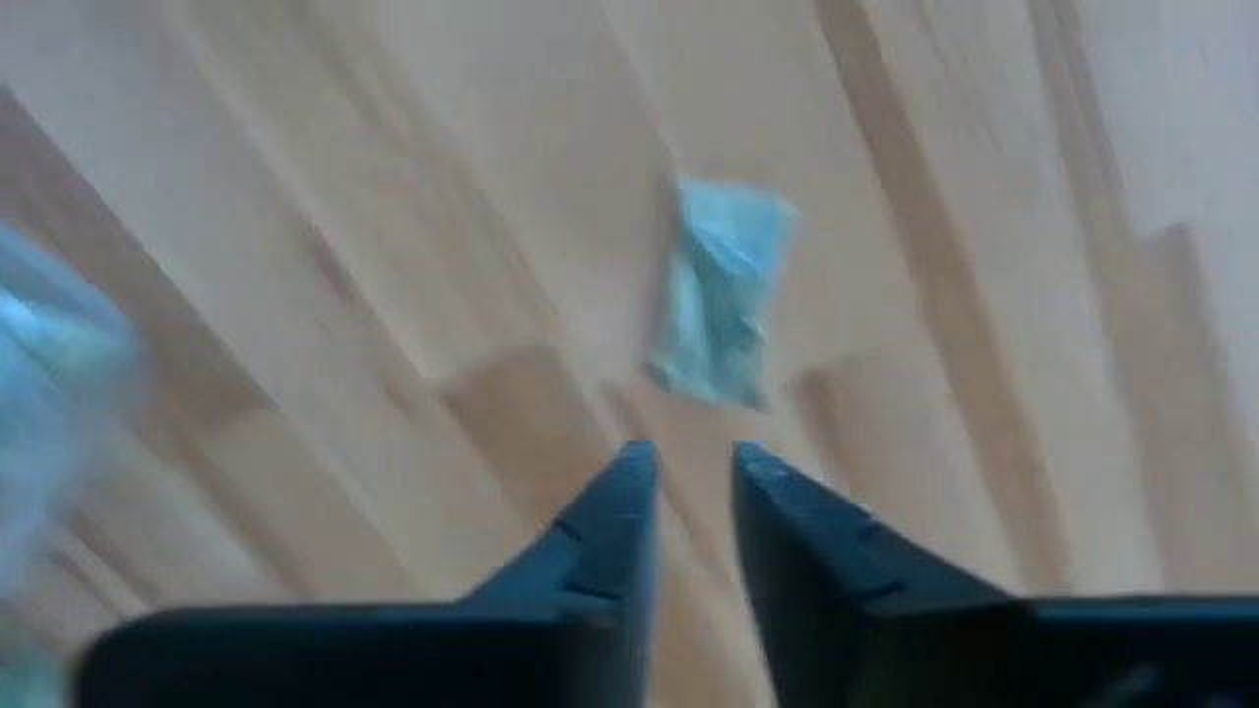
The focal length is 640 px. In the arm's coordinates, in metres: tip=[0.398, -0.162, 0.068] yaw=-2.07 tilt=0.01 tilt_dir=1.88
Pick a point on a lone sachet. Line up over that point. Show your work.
Lone sachet: pixel (720, 292)
Spot straight below the gripper: (675, 328)
Gap right in the picture: about 0.012 m
Gap up in the picture: about 0.011 m
Picture right, in the arm's axes = (cos(yaw), sin(yaw)) = (cos(-2.07), sin(-2.07)) = (-0.479, -0.878)
Picture up, in the arm's axes = (-sin(yaw), cos(yaw)) = (0.878, -0.479)
Move = gap right * picture right + gap up * picture up = 0.012 * (-0.479, -0.878) + 0.011 * (0.878, -0.479) = (0.004, -0.016) m
New position = tip + move = (0.398, -0.162) + (0.004, -0.016) = (0.402, -0.178) m
Distance to move = sqrt(0.004^2 + (-0.016)^2) = 0.016 m
Lined up before moving (within 0.02 m)? 0.016 < 0.02, so yes
